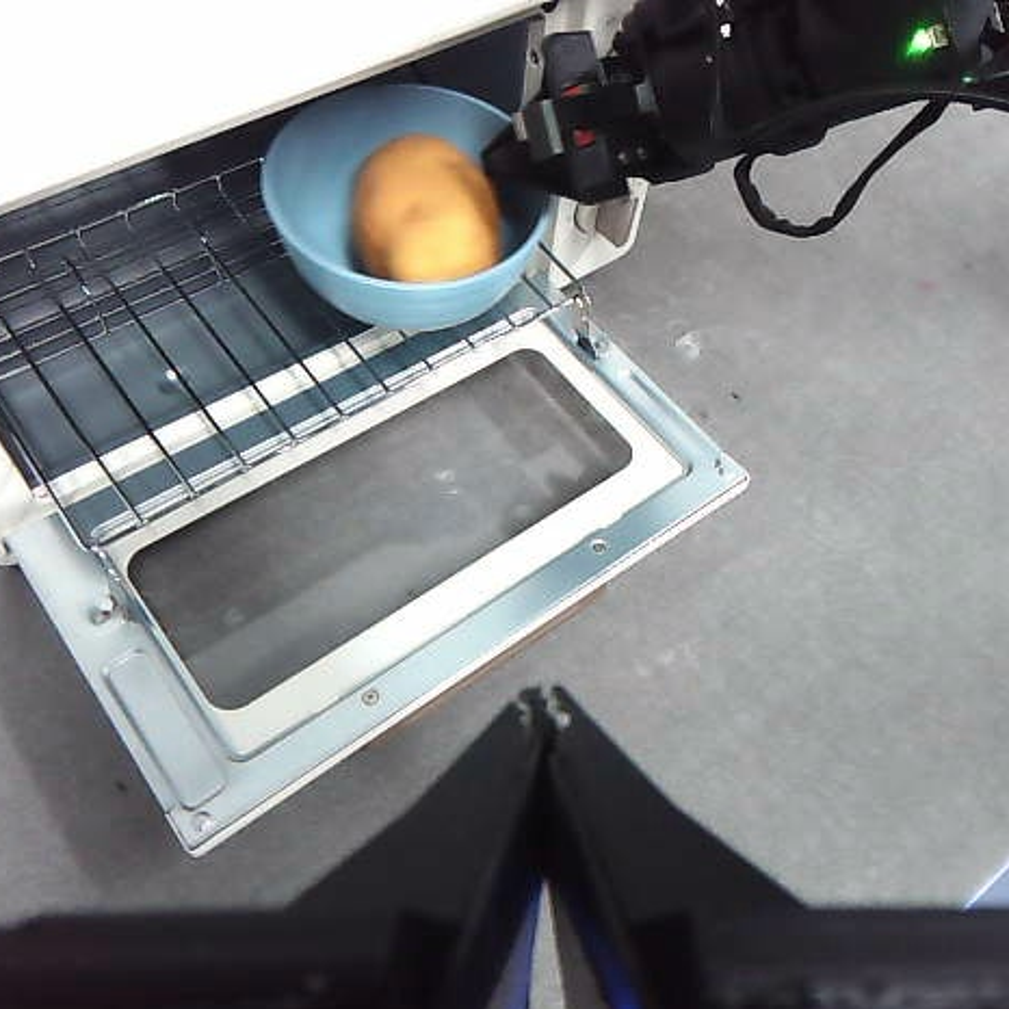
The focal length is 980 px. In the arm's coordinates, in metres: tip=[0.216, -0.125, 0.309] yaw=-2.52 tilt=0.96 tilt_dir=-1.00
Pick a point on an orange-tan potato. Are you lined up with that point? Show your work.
Orange-tan potato: pixel (423, 211)
Where the gripper would land if lowered straight down: below the picture
Error right in the picture ~ -0.041 m
Error up in the picture ~ 0.311 m
Picture right, in the arm's axes = (cos(yaw), sin(yaw)) = (cos(-2.52), sin(-2.52)) = (-0.813, -0.582)
Picture up, in the arm's axes = (-sin(yaw), cos(yaw)) = (0.582, -0.813)
Move = error right * picture right + error up * picture up = -0.041 * (-0.813, -0.582) + 0.311 * (0.582, -0.813) = (0.214, -0.229) m
Target = tip + move = (0.216, -0.125) + (0.214, -0.229) = (0.430, -0.354) m
Distance to move = sqrt(0.214**2 + (-0.229)**2) = 0.313 m
Lined up (within 0.02 m)? 0.313 >= 0.02, so no
